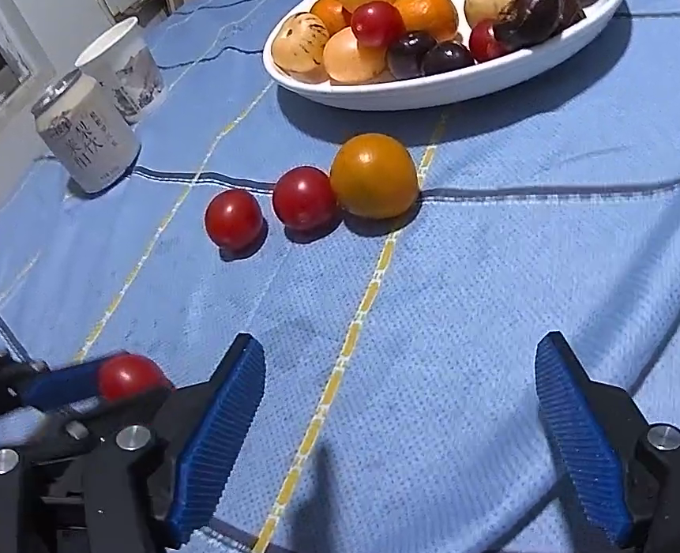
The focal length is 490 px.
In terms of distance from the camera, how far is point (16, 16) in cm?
105.9

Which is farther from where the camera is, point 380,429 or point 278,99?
point 278,99

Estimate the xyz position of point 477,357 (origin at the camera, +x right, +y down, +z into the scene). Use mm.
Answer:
(47, 29, 163)

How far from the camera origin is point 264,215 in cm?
25.6

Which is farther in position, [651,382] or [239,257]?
[239,257]

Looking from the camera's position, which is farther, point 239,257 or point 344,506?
point 239,257

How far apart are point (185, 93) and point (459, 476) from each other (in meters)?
0.407

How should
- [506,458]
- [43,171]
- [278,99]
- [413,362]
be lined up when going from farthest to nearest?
[43,171] > [278,99] > [413,362] > [506,458]

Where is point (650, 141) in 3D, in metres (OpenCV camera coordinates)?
(0.141, -0.059, 0.182)

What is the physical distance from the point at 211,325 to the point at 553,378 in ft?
0.535

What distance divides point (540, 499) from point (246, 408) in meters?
0.090

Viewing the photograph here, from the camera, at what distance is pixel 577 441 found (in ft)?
0.277

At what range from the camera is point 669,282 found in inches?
5.10

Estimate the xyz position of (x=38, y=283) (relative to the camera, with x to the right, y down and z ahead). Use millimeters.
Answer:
(-234, 12, 324)

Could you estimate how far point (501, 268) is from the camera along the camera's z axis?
0.180 meters

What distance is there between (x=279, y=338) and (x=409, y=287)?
0.191 ft

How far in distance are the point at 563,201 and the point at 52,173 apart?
481mm

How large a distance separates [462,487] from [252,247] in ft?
0.515

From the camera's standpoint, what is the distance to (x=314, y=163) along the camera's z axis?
268mm

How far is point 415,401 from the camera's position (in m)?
0.163

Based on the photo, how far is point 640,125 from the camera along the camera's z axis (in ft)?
0.623

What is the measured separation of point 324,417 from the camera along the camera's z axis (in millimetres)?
174

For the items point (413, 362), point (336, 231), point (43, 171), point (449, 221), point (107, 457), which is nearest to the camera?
point (107, 457)
